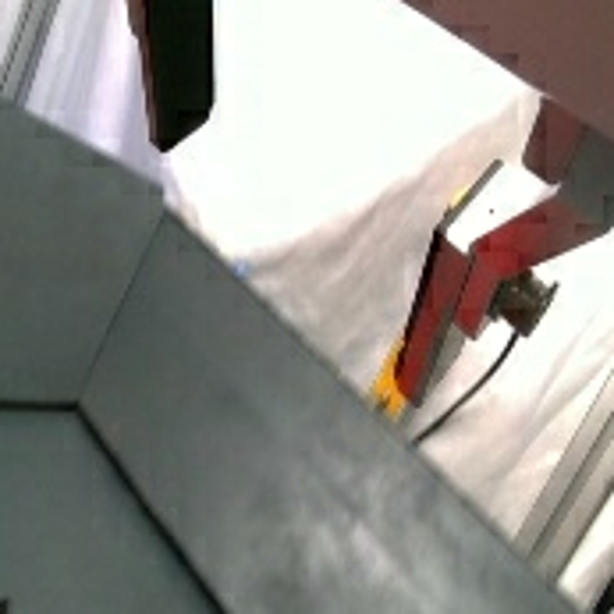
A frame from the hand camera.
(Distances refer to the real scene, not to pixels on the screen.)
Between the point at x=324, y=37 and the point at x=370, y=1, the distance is 2.3 in.
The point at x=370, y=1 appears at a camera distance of 26.0 in.
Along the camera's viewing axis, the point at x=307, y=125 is 26.3 in out.
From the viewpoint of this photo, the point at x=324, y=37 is 26.7 in away.
